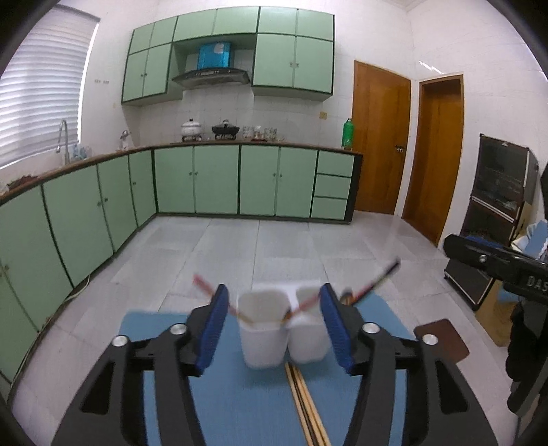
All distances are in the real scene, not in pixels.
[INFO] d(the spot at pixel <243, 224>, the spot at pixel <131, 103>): 2.00 metres
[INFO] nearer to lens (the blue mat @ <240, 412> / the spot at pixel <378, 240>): the blue mat @ <240, 412>
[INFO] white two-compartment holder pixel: <274, 340>
